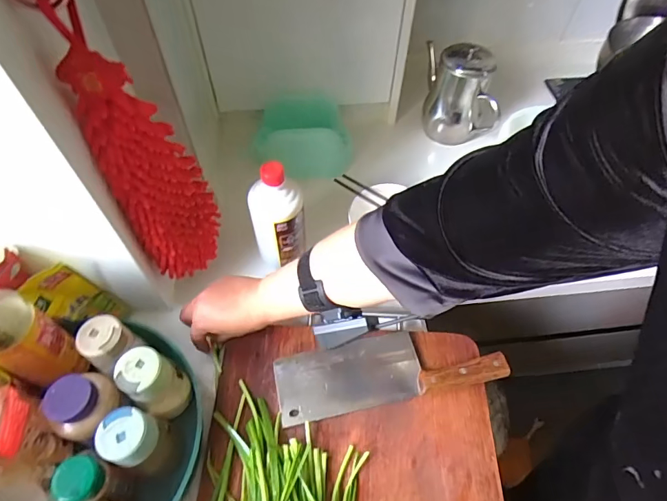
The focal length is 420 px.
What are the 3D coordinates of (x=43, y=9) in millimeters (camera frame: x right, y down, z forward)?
(-226, -188, 329)

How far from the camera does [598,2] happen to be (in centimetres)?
89.9

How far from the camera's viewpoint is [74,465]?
1.334 ft

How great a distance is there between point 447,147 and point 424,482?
0.615 metres

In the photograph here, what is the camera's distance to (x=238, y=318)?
52.2cm

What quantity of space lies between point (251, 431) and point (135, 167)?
1.092 ft

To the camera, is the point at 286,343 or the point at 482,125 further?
the point at 482,125

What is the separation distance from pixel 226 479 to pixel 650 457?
16.83 inches

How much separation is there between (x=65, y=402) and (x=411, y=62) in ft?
3.327

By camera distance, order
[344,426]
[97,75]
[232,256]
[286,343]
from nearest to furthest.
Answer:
1. [97,75]
2. [344,426]
3. [286,343]
4. [232,256]

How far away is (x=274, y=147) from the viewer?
761mm

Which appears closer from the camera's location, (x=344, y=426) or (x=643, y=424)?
(x=643, y=424)

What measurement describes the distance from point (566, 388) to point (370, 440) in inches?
40.06

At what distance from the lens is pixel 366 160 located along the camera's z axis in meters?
0.854

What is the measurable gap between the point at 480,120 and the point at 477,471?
1.983ft

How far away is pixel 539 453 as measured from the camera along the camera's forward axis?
1202mm

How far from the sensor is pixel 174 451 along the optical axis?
0.489m

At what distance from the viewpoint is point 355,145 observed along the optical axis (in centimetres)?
91.1

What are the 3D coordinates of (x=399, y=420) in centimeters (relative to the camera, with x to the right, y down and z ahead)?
(8.3, 21.1, 52.4)

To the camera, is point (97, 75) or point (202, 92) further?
point (202, 92)

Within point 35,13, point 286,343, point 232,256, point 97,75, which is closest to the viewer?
point 35,13

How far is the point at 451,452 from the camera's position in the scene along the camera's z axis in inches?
19.93

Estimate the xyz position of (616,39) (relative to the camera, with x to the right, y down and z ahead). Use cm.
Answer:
(55.1, -41.1, 81.6)
